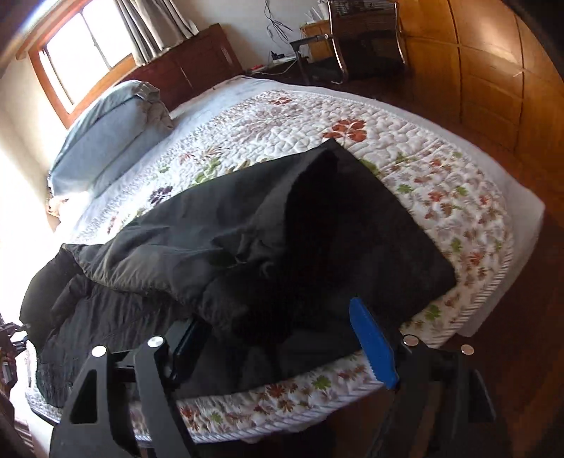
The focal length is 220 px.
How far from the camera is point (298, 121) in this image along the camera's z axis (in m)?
0.32

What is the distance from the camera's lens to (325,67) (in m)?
0.84

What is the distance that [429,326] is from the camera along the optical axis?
0.12 meters

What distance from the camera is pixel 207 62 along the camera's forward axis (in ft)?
4.23

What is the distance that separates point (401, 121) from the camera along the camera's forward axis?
0.794 ft

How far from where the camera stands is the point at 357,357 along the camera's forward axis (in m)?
0.12

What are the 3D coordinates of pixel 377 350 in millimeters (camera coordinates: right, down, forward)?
(38, 43, 71)

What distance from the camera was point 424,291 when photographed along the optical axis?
0.407ft

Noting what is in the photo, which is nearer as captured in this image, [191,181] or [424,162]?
[424,162]

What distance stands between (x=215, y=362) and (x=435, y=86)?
4.620 ft

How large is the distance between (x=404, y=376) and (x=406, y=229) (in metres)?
0.13

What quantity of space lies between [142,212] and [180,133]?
19.81 inches

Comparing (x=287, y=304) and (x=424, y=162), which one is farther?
(x=424, y=162)

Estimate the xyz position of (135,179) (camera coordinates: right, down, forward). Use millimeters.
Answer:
(-528, -220, 633)

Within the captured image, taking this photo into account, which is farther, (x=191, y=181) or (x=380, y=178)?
(x=191, y=181)

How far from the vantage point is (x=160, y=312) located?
0.19 m

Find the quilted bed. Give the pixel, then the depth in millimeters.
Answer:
(440, 183), 164 millimeters

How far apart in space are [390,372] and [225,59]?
2.08 m
